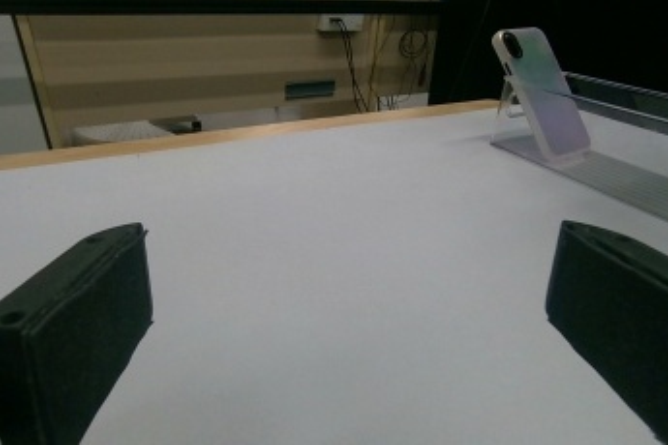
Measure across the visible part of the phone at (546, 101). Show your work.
Real span ≈ 14.8 cm
Endpoints: (514, 30), (572, 157)
Apparent span = sqrt((572 - 514)^2 + (157 - 30)^2) = 140 px
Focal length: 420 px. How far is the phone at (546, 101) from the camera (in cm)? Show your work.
Depth = focal length * real span / apparent span = 420 * 14.8 / 140 = 44.4 cm
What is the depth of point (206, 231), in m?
0.289
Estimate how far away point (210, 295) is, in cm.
23.3
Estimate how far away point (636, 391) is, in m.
0.075
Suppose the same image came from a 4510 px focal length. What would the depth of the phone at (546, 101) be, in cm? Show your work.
Depth = focal length * real span / apparent span = 4510 * 14.8 / 140 = 476.8 cm
